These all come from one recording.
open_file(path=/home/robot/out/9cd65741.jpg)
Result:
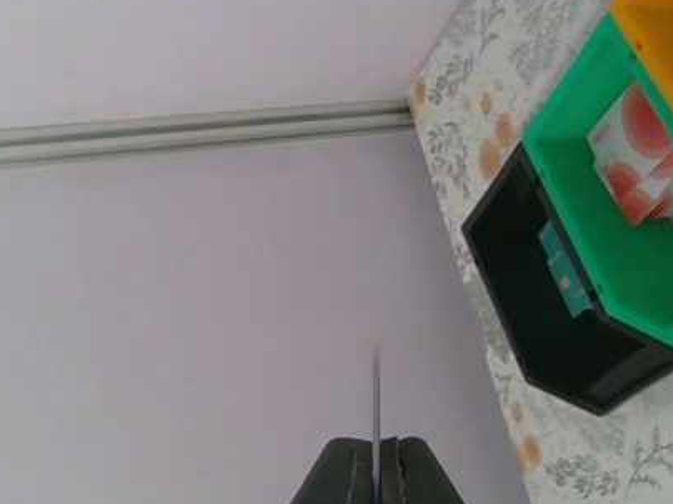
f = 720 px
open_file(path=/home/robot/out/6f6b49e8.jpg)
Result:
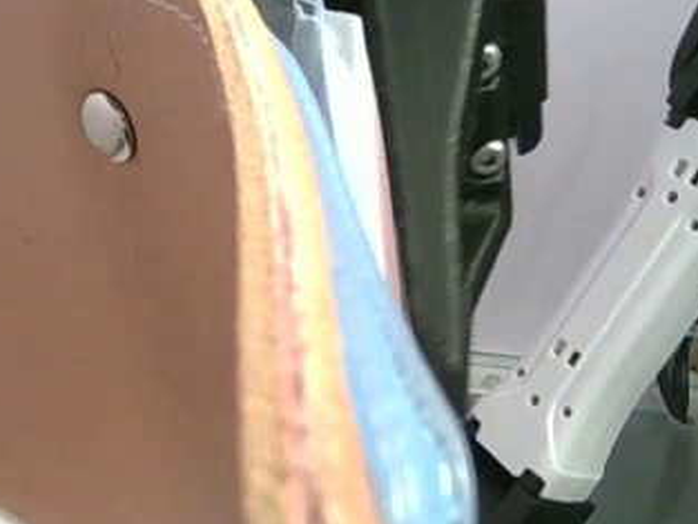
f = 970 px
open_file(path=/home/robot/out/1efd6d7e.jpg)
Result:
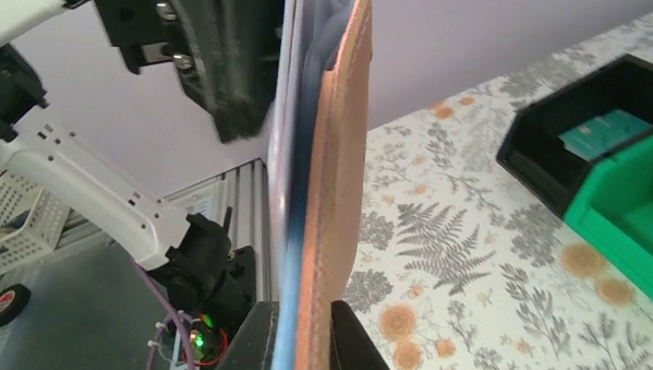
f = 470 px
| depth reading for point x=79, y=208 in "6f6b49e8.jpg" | 3.9 in. |
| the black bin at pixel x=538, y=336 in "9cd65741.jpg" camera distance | 21.8 in. |
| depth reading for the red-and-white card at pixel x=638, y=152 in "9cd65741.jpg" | 17.4 in. |
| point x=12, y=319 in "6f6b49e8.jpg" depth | 4.6 in. |
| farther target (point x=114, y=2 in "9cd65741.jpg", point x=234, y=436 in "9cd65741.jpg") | Point x=234, y=436 in "9cd65741.jpg". |
